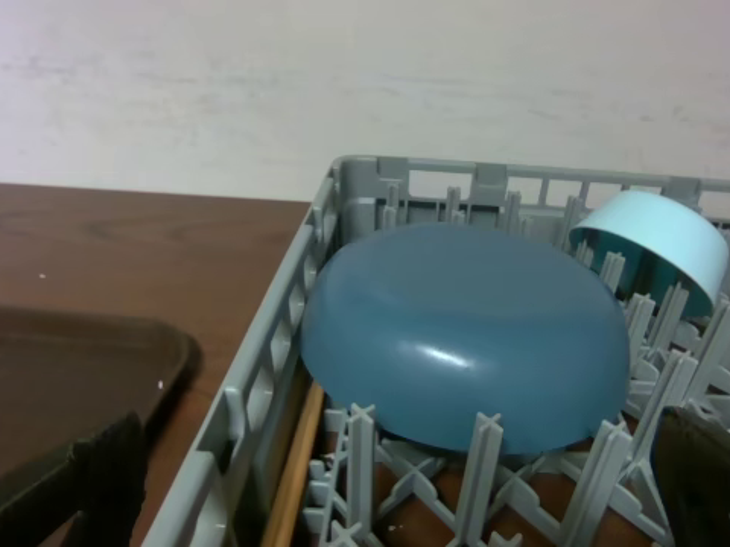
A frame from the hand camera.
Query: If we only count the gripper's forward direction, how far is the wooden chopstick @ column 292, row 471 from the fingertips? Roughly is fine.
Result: 12cm
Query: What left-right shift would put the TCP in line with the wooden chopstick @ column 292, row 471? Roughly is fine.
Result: left: 6cm
